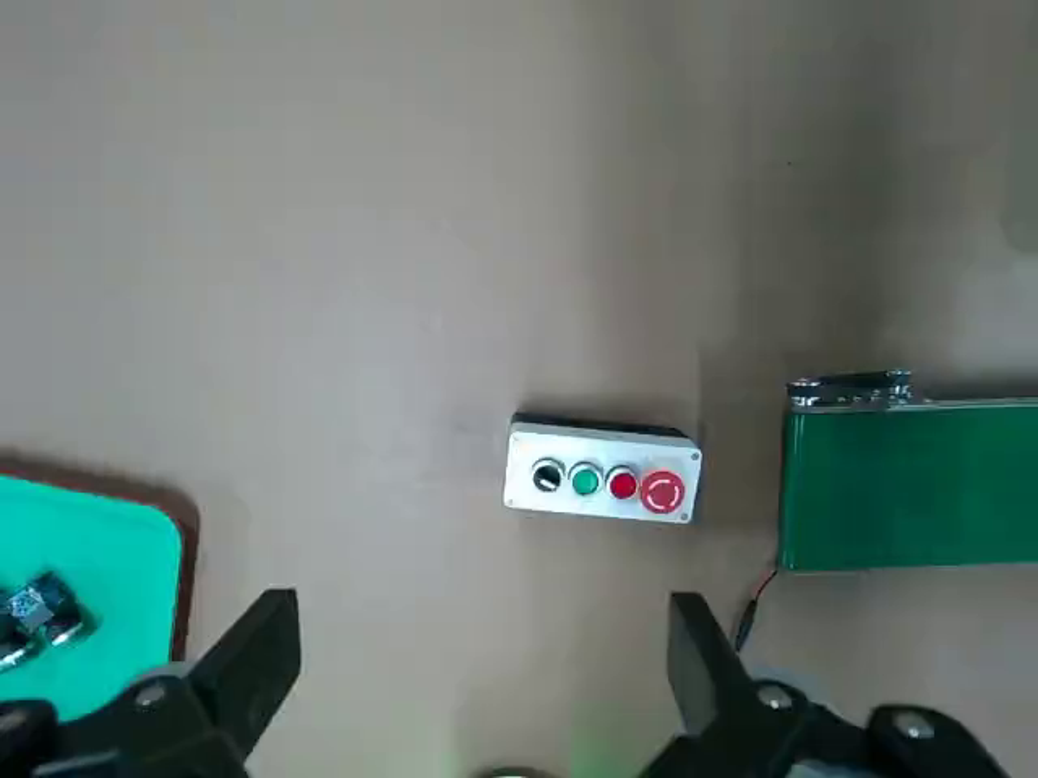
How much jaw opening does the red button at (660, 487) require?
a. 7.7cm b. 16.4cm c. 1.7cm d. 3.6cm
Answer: d
